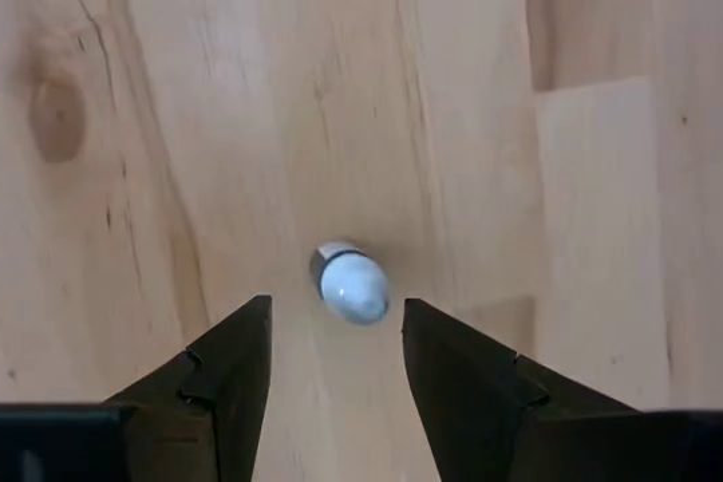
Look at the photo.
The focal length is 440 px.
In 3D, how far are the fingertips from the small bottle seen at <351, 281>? 0.010 m
